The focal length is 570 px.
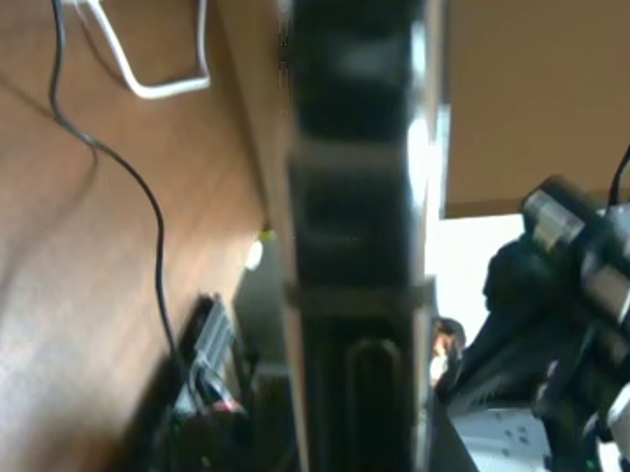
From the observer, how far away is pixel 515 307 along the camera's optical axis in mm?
295

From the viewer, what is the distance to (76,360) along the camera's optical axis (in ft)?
1.495

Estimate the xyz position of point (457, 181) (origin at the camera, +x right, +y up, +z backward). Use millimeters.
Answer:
(230, 88, -898)

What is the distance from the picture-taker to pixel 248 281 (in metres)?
0.848

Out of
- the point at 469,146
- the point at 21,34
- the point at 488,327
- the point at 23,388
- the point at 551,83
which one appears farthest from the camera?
the point at 469,146

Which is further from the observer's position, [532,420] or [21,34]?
[21,34]

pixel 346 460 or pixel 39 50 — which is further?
pixel 39 50

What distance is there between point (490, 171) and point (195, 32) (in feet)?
1.577

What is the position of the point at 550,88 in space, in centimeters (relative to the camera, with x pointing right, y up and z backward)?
(35.4, 22.2, -81.3)

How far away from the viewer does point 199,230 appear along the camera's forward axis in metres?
0.695

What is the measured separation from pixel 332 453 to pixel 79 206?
45.9 centimetres

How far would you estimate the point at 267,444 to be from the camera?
1.583 ft

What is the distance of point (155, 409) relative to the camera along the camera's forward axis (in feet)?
1.832

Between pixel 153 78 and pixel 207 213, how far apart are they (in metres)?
0.179

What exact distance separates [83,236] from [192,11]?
15.57 inches

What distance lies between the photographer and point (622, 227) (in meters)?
0.263

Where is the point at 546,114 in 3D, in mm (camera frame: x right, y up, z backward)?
(356, 186, -832)

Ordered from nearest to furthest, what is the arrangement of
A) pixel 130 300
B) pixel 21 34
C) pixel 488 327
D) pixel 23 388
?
1. pixel 488 327
2. pixel 23 388
3. pixel 21 34
4. pixel 130 300

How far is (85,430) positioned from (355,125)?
1.543ft

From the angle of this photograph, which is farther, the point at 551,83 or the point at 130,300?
the point at 551,83

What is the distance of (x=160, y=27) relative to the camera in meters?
0.652

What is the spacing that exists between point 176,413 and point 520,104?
0.633 metres

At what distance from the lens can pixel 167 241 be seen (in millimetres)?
619
